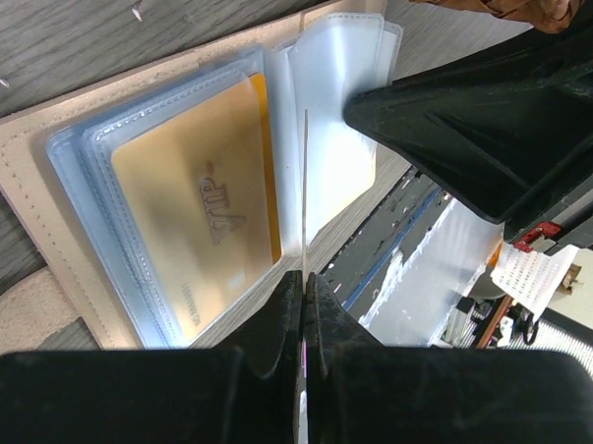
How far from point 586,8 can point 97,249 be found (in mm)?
167

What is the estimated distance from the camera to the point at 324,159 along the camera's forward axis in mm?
181

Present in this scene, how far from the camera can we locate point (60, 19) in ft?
0.304

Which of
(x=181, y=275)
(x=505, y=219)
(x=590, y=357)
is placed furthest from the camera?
(x=590, y=357)

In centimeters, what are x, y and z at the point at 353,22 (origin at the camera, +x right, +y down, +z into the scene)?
(2.1, -7.3, 15.5)

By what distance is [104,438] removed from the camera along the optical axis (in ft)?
0.099

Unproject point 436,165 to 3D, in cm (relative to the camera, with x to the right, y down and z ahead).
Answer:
(5.9, -2.4, 17.8)

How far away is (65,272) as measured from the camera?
116mm

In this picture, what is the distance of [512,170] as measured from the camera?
15.7cm

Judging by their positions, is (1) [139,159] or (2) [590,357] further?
(2) [590,357]

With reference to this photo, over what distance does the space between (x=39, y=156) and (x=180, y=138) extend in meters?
0.035

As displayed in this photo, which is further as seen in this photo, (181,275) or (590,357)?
(590,357)

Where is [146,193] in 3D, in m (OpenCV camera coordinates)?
(-0.041, -0.008, 0.117)

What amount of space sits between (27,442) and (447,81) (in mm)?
161

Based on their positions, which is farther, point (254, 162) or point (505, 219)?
point (505, 219)

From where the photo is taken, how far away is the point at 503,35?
0.333m

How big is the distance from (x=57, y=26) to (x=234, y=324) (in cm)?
14.3

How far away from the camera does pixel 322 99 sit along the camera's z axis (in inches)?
6.47

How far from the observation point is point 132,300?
135 millimetres

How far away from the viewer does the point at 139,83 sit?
111 mm

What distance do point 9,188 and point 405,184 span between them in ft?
0.823

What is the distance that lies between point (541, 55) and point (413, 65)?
102 mm

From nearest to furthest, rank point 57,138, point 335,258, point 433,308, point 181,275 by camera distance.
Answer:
point 57,138, point 181,275, point 335,258, point 433,308
